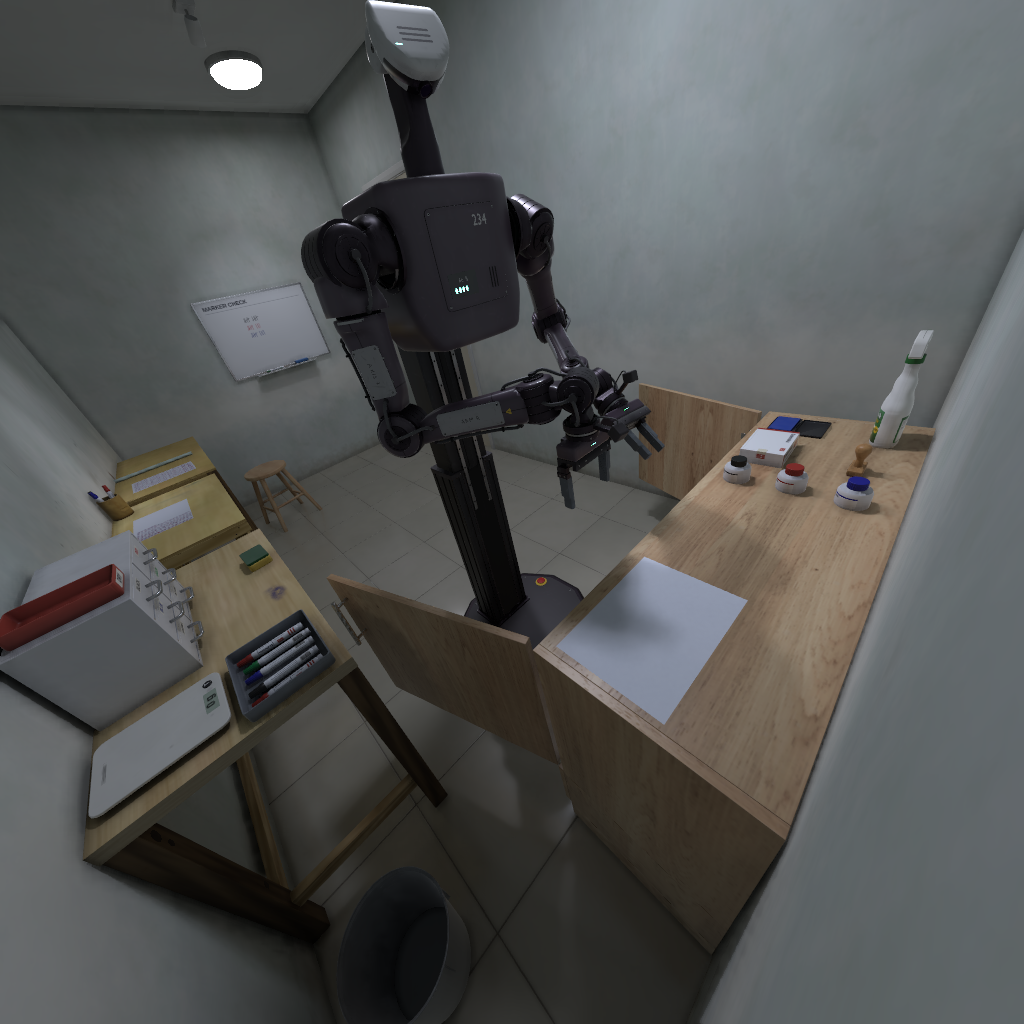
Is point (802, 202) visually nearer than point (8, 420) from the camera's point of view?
Yes

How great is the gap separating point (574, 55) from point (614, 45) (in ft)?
0.632

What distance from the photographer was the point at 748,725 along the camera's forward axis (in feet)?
1.734

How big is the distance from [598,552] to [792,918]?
1827 millimetres

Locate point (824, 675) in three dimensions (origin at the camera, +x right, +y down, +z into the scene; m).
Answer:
(0.468, 0.245, 0.563)

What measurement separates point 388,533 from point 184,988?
2.117 meters

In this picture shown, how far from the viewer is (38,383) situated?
6.865ft

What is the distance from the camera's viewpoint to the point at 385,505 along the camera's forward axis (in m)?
2.945

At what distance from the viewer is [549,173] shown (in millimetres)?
1856

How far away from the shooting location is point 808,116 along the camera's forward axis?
3.928 ft

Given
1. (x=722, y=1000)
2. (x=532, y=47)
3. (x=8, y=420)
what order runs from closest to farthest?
(x=722, y=1000) → (x=8, y=420) → (x=532, y=47)

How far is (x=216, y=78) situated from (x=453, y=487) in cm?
302.9

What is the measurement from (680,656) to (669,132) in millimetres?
1929

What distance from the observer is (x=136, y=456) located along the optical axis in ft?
8.620

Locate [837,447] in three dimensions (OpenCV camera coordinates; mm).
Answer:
(900, -178, 1041)

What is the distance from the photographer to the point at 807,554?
2.480 feet

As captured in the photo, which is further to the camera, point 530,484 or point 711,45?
point 530,484

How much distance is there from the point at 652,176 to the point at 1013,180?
1.070 meters

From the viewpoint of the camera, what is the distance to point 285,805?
130.2 cm

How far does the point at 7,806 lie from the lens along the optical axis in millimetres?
541

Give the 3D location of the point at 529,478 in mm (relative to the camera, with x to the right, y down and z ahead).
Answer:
(133, -255, 2864)

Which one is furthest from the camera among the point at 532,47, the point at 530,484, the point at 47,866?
the point at 530,484

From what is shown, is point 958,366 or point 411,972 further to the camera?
point 958,366
